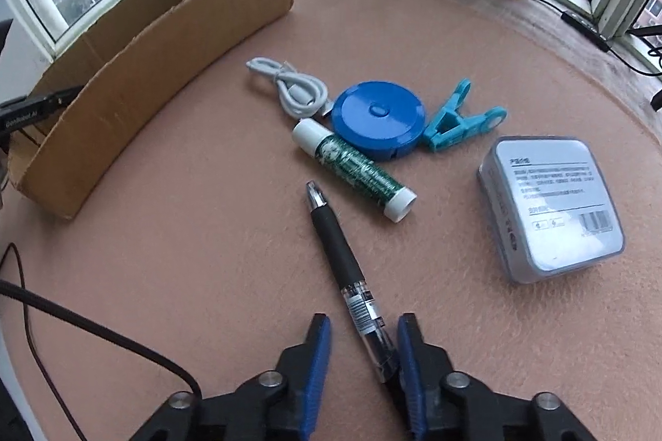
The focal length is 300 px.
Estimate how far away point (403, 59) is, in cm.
17.6
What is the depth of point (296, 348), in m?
0.10
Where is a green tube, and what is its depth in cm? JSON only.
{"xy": [355, 169], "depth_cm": 13.4}
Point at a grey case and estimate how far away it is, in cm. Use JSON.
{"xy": [551, 203], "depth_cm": 11.8}
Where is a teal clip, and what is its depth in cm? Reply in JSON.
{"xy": [459, 117], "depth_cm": 14.4}
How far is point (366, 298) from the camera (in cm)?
12.4
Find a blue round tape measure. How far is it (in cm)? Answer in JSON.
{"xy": [379, 117], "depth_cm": 14.4}
